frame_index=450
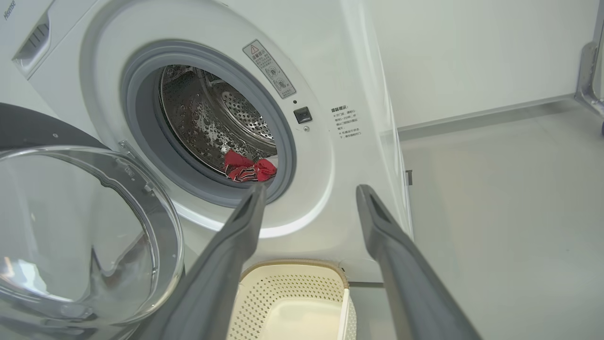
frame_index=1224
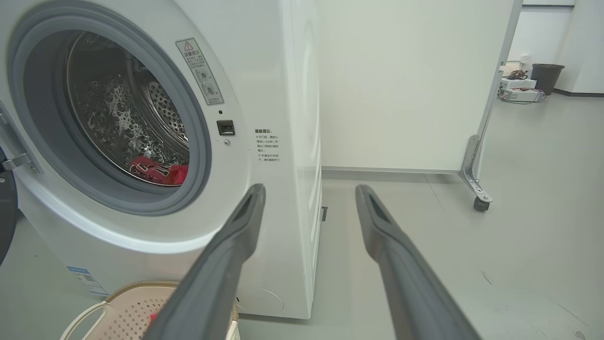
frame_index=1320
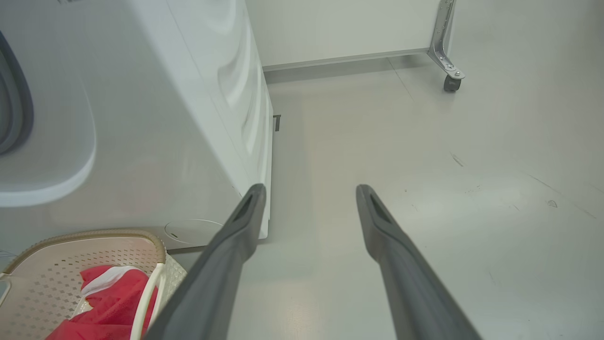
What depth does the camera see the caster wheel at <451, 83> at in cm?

69.6

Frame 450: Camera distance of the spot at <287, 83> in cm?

29.8

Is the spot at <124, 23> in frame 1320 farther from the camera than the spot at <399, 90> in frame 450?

No

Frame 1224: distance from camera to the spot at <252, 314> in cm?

52.5

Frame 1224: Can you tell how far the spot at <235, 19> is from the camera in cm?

22.9

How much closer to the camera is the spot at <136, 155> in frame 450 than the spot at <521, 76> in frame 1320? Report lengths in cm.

25.2

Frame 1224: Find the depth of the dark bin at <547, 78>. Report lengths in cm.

205.1

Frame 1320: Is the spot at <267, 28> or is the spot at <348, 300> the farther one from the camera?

spot at <267, 28>

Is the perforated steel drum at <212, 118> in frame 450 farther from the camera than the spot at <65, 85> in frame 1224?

Yes

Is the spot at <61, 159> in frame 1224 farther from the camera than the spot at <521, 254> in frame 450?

No

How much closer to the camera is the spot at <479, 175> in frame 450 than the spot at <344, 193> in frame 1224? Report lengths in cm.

25.8

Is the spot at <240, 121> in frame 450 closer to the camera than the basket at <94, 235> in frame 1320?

No

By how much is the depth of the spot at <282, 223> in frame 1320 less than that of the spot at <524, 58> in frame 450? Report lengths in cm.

18.4

